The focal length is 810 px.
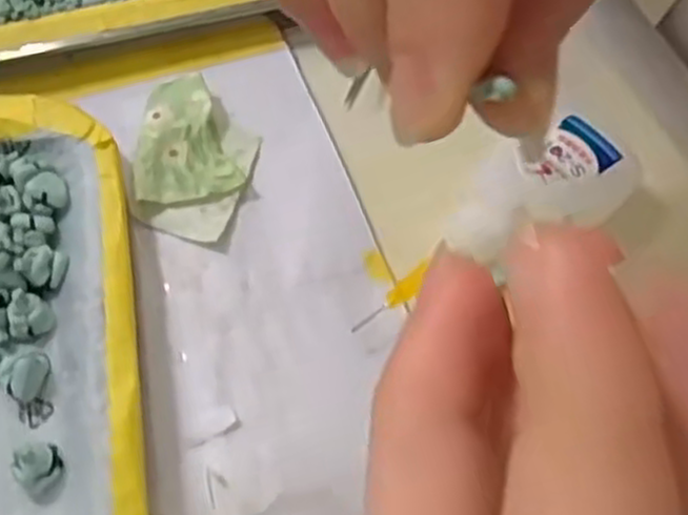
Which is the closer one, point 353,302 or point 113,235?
point 113,235

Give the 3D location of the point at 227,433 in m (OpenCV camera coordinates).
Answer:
(-0.031, 0.046, 0.218)

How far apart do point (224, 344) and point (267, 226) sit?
0.134 ft

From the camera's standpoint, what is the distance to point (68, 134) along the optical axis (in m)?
0.233

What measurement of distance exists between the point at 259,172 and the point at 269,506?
10.1cm

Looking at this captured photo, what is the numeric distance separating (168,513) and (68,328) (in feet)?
0.177

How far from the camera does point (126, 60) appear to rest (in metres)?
0.270

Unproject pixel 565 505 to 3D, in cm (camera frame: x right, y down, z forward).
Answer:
(1.9, 2.2, 8.2)

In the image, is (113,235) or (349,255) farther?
(349,255)

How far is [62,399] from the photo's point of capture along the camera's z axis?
210 mm

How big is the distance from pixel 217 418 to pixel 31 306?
2.31 inches

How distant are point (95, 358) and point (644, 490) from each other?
150 millimetres

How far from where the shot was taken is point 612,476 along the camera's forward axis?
82 millimetres

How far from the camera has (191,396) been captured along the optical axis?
0.724 ft

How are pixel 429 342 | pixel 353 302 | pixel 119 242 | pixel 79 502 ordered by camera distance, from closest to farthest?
pixel 429 342, pixel 79 502, pixel 119 242, pixel 353 302

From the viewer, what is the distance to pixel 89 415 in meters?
0.197

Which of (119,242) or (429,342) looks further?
(119,242)

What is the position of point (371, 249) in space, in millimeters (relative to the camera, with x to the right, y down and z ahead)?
(7, -3, 251)

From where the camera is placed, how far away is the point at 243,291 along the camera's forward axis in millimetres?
238

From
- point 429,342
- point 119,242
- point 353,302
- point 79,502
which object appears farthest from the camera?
point 353,302

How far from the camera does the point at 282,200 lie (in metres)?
0.256

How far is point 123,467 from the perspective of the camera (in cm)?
19.1

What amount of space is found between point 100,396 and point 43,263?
45 millimetres
